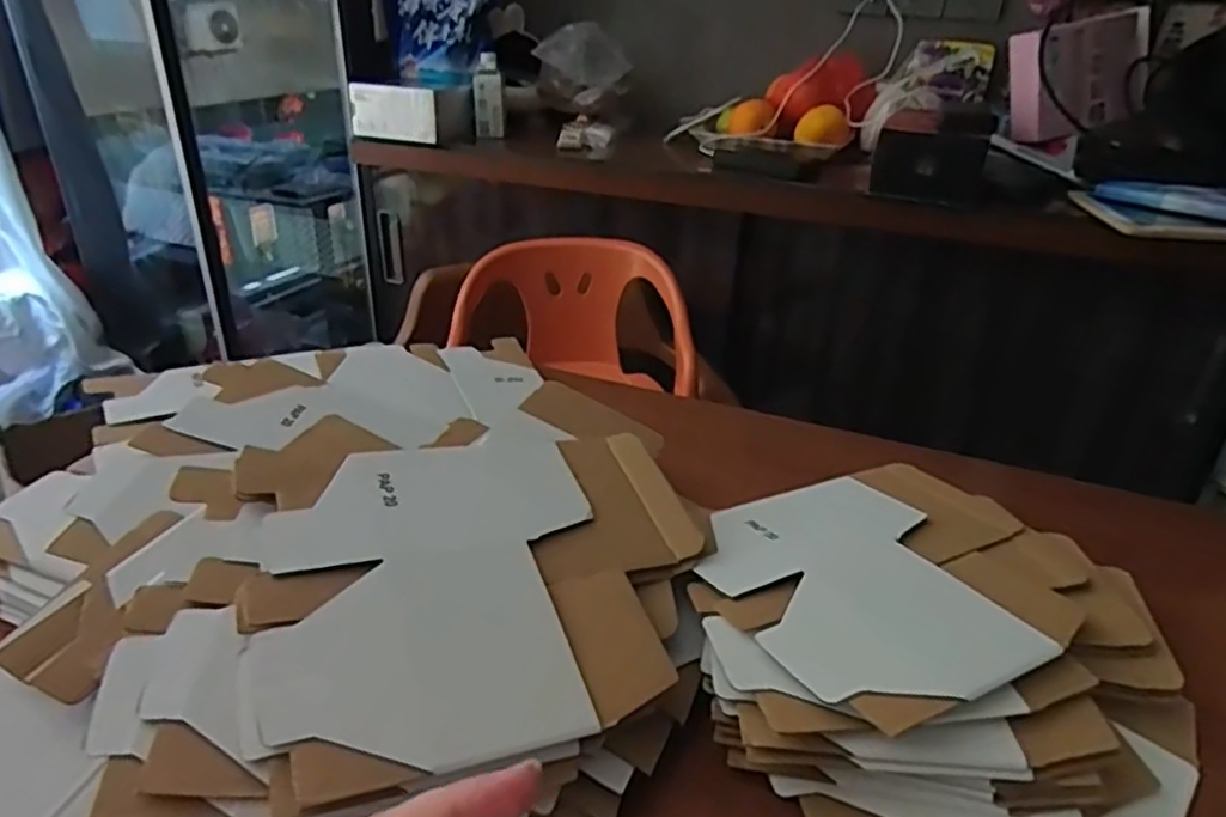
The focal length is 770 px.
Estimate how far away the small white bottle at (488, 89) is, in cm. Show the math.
Opposite edges: (485, 51), (491, 139)
Real size ≈ 15.5 cm
Size in pixels = √((491 − 485)² + (139 − 51)²) = 88 px
Distance from the camera = focal length × real size / size in pixels = 770 × 15.5 / 88 = 135.6 cm
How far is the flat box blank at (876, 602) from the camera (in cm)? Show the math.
Opposite edges: (695, 567), (1060, 651)
Real size ≈ 22.4 cm
Size in pixels = √((1060 − 695)² + (651 − 567)²) = 375 px
Distance from the camera = focal length × real size / size in pixels = 770 × 22.4 / 375 = 46.0 cm
